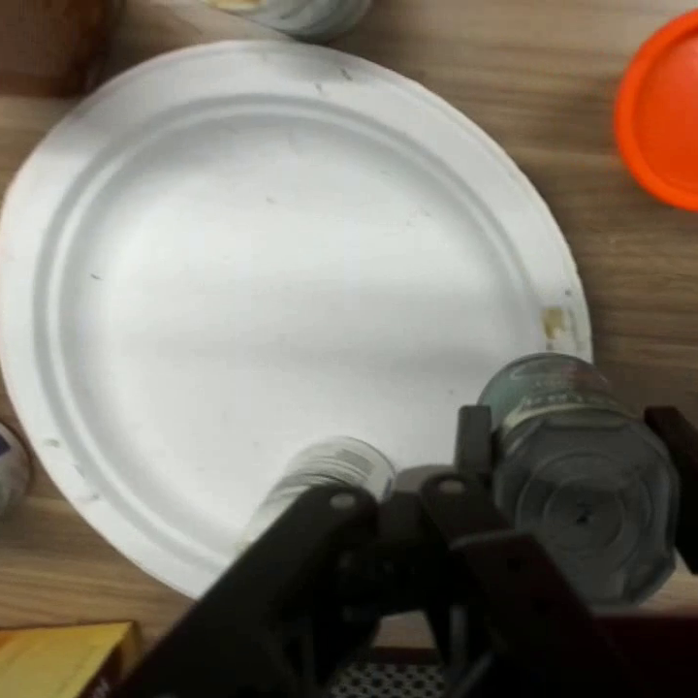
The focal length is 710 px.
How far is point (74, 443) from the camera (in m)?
0.281
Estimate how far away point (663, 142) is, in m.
0.188
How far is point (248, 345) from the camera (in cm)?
27.4
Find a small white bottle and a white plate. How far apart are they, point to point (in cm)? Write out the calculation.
Small white bottle: at (318, 27), depth ≈ 21.1 cm
White plate: at (284, 265), depth ≈ 26.2 cm
Gap across the image ≈ 6.8 cm
Depth gap = 26.2 - 21.1 = 5.1 cm
Total distance = √(gap across the image² + depth gap²) = √(6.8² + 5.1²) = 8.5 cm
